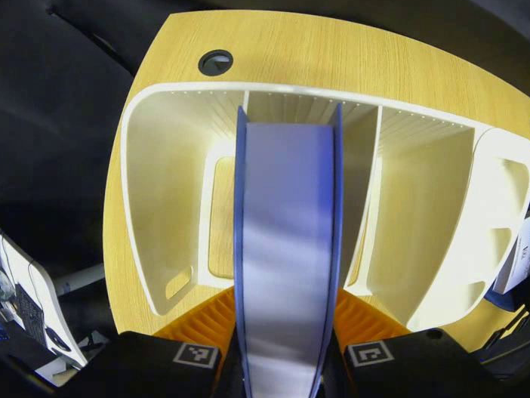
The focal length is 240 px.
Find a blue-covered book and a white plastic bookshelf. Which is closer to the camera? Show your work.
Blue-covered book: at (287, 250), depth ~ 9.8 cm
White plastic bookshelf: at (166, 197), depth ~ 19.8 cm
Comparison: 9.8 < 19.8
Closer to the camera: blue-covered book
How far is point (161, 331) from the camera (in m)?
0.076
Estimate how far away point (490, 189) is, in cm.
13.6
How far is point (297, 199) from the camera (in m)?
0.099
